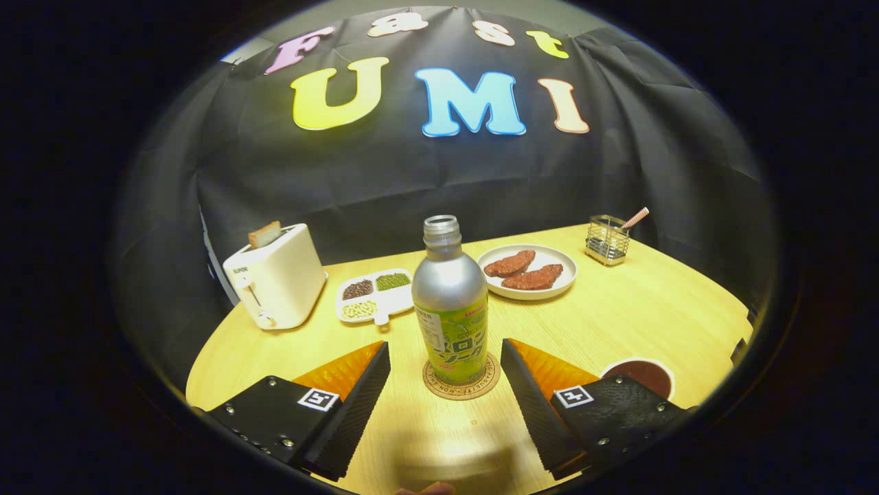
Query: Does reaching the cream toaster @ 276,273 with the camera take a longer move than reaching the bottle @ 450,287?
Result: Yes.
Query: Measuring how far the bottle @ 450,287 is from the cream toaster @ 276,273, with the tape's end hooked on the bottle @ 450,287, which way does the tape run across the photo: left or right?
Result: Left.
Query: To bring the camera into contact with one of the bottle @ 450,287 or the cream toaster @ 276,273, which needs less travel?
Result: The bottle.
Query: Pushing the cream toaster @ 276,273 away from the bottle @ 450,287: left or right, camera view?
Result: Left.
